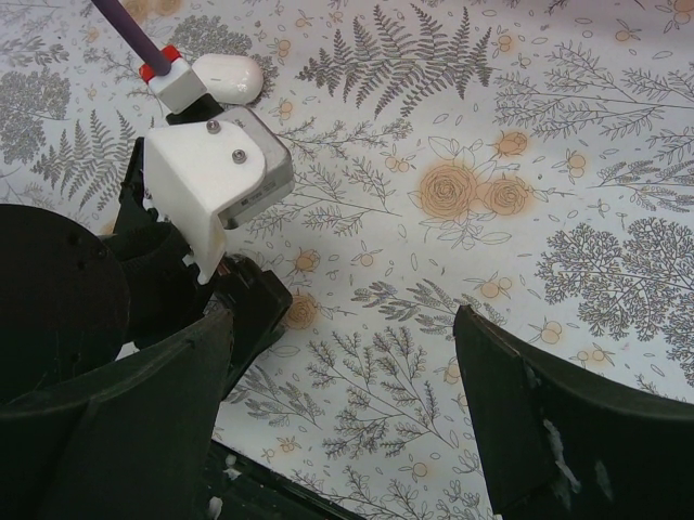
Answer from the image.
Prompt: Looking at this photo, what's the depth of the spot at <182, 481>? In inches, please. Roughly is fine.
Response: About 4 inches

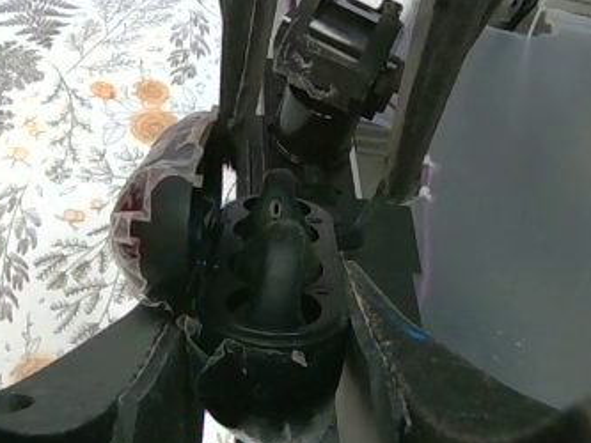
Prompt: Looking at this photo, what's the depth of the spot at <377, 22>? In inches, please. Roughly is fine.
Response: About 17 inches

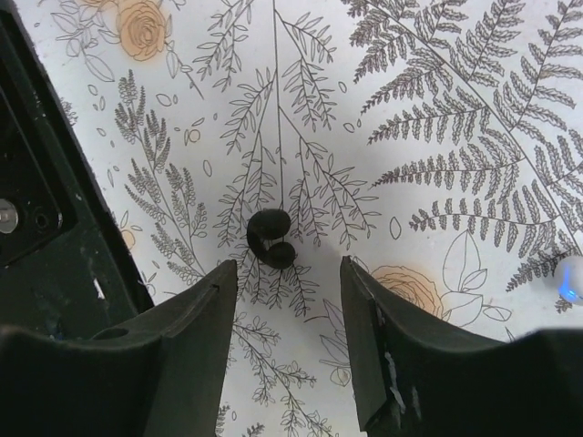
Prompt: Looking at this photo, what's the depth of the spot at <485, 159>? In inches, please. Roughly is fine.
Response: About 5 inches

